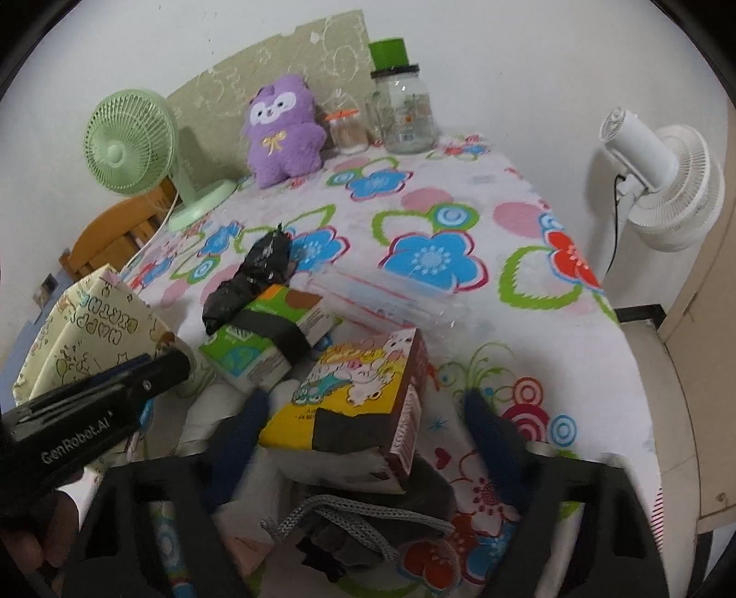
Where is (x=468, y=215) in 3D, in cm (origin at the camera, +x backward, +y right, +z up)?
(-23.6, 9.4, 9.1)

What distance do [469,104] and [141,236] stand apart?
0.943 m

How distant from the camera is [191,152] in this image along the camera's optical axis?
0.498 metres

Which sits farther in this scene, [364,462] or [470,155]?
[470,155]

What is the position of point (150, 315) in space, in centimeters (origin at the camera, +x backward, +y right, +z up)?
(-19.8, -19.0, 0.0)

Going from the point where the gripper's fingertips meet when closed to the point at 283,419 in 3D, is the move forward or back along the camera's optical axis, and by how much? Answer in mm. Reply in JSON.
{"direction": "back", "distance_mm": 35}

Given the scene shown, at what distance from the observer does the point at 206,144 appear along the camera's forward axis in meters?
0.489

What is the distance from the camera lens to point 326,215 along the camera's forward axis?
29.7 cm

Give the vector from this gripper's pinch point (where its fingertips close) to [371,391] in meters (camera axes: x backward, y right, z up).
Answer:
(0.032, 0.001, 0.010)

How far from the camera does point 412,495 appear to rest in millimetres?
80

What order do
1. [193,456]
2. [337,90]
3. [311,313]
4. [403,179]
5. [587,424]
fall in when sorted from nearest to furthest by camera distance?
[193,456] → [587,424] → [311,313] → [403,179] → [337,90]

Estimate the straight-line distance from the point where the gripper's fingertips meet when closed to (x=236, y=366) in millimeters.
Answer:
69

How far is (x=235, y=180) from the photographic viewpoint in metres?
0.562

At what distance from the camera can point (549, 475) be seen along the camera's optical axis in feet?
0.178

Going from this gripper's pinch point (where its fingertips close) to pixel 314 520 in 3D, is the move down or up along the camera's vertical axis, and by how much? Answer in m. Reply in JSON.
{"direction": "down", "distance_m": 0.034}

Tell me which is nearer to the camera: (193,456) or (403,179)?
(193,456)

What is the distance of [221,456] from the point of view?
67 millimetres

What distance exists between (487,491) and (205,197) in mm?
616

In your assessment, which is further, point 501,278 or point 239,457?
point 501,278

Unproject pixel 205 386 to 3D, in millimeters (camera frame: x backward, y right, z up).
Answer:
(-179, -117, -52)

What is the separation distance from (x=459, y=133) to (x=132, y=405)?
56.1 cm

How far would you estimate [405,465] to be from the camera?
0.074 meters

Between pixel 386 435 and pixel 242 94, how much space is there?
2.102 ft

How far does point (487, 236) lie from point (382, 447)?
19.5 centimetres

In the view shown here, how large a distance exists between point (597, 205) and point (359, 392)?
764 millimetres

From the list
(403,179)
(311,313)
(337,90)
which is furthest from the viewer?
(337,90)

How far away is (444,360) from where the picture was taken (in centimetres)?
15.0
